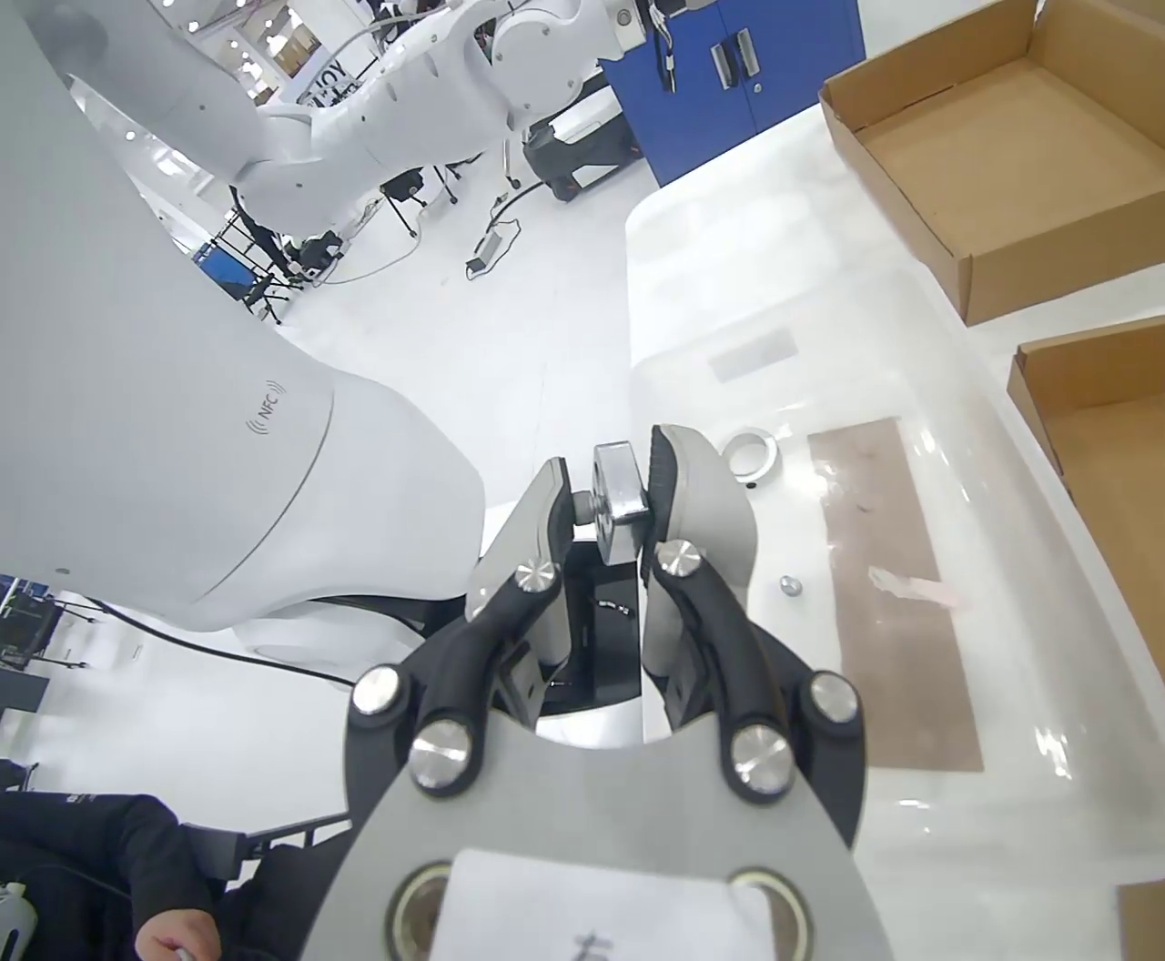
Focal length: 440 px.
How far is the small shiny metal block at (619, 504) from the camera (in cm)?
12.1
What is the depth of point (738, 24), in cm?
97.7
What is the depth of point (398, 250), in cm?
303.4
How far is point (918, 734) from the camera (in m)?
0.223
